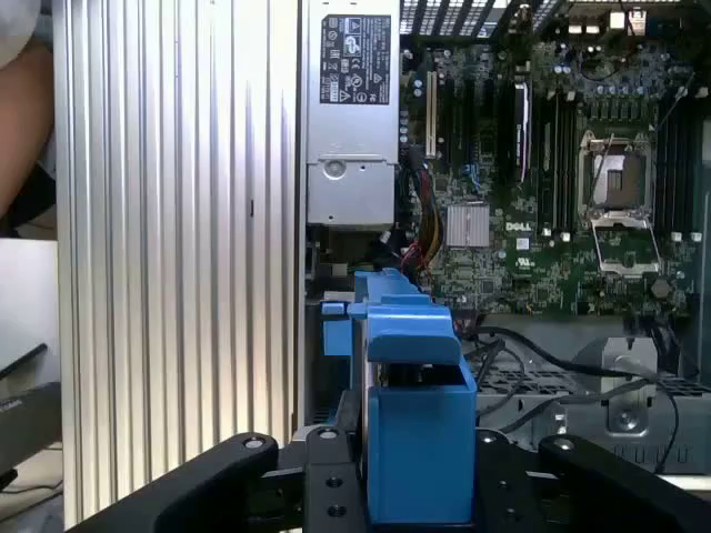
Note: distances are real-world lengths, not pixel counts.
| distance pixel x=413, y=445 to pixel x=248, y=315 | 402 mm |
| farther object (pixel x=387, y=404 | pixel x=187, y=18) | Pixel x=187, y=18 |
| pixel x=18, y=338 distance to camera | 571 mm |
